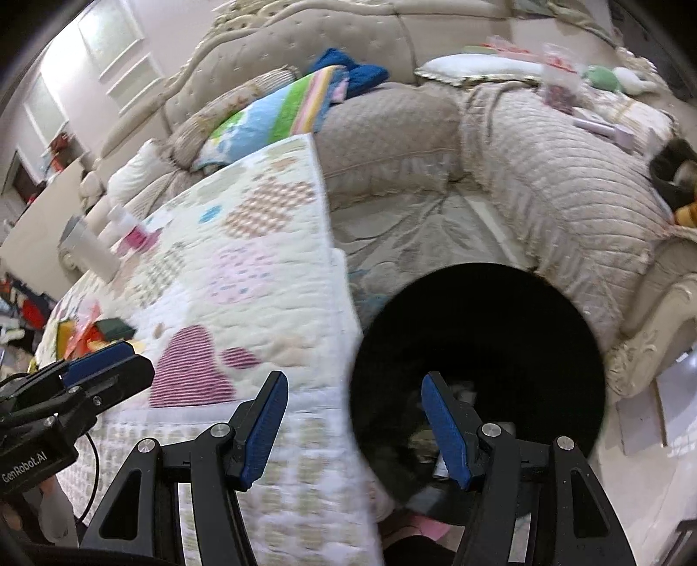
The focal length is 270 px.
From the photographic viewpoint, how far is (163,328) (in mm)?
248

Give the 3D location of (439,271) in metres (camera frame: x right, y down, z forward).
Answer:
(0.072, -0.031, 0.209)

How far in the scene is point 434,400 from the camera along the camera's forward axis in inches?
3.80

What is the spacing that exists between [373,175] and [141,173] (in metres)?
1.517

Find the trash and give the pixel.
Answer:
[94,333]

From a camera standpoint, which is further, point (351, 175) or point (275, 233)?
point (351, 175)

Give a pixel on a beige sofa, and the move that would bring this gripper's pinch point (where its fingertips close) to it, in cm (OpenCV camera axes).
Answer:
[545, 183], offset (47.8, -34.8, 35.0)

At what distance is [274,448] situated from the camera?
152mm

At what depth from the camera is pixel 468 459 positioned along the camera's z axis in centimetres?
6.1

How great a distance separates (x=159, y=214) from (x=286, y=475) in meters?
0.600

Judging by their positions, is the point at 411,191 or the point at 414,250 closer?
the point at 414,250

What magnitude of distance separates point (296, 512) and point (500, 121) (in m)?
0.994

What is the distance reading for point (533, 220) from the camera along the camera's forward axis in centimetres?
58.6

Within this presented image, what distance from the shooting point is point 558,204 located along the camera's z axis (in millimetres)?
451

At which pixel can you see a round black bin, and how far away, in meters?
(479,340), 0.219 meters

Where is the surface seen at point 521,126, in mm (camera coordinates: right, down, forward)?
(484, -519, 514)

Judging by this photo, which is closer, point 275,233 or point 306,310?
point 306,310

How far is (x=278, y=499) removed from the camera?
0.431ft

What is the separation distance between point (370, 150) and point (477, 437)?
3.309 ft

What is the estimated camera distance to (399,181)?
3.181 ft
